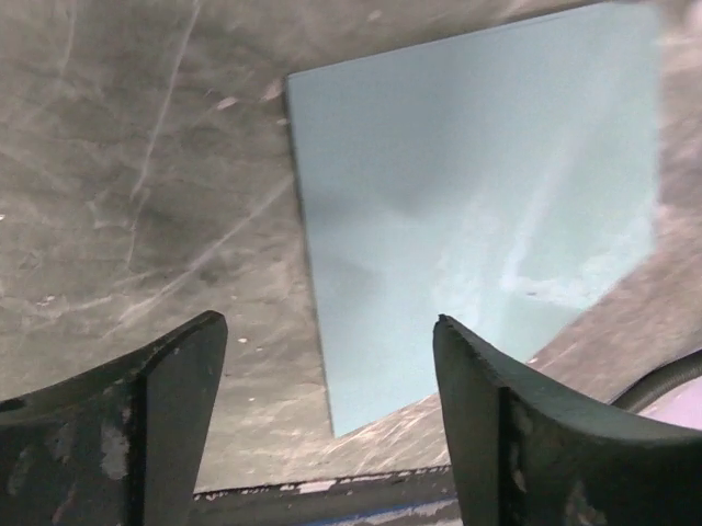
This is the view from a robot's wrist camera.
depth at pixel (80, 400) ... 7.8 centimetres.
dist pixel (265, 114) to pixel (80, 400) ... 8.7 centimetres.
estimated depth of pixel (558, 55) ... 16.2 centimetres.
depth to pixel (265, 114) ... 13.2 centimetres.
